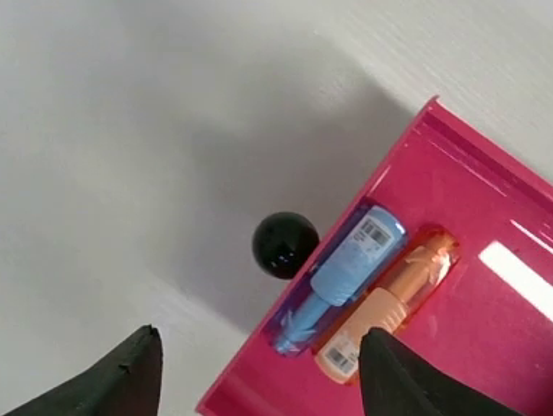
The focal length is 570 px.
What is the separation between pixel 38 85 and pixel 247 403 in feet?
0.76

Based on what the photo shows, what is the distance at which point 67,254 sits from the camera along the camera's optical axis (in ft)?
1.23

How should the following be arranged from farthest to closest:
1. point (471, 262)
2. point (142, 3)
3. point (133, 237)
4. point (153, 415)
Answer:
1. point (133, 237)
2. point (142, 3)
3. point (471, 262)
4. point (153, 415)

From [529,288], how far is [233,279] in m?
0.19

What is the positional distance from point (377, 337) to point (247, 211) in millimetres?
242

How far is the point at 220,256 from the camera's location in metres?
0.38

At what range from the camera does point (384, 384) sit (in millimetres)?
116

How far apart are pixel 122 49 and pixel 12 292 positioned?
0.585 feet

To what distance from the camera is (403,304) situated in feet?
0.83

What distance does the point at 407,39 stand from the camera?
1.146 ft

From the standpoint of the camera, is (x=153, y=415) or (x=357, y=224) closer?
(x=153, y=415)

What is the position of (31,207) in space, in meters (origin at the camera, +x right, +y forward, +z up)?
(-0.161, 0.370, 0.000)

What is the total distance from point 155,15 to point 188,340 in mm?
210

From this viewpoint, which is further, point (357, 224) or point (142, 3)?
point (142, 3)

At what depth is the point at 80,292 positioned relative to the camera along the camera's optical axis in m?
0.38

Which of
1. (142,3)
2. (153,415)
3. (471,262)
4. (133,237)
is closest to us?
(153,415)

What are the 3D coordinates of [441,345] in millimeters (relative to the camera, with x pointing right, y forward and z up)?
(76, 259, -64)

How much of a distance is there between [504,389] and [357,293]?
0.265 feet

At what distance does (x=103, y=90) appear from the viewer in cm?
35.6

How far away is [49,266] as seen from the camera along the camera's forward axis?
1.238 ft

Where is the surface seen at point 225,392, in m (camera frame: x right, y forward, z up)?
(-0.025, 0.269, -0.089)

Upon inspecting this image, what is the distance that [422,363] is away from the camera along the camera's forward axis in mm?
113

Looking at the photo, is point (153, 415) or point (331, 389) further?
point (331, 389)
